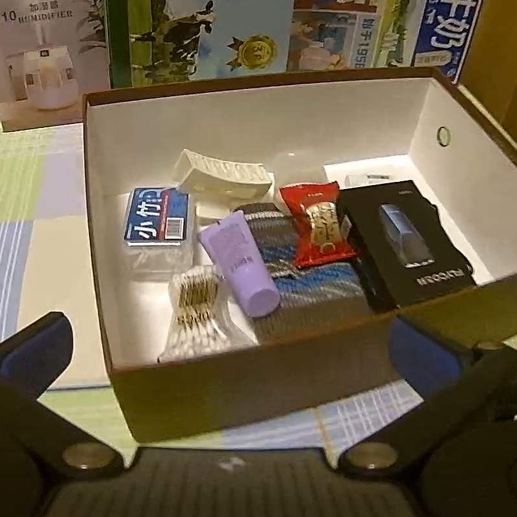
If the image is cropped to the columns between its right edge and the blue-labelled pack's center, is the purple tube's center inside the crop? yes
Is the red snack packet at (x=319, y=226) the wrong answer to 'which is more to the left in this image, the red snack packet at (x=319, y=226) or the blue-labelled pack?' yes
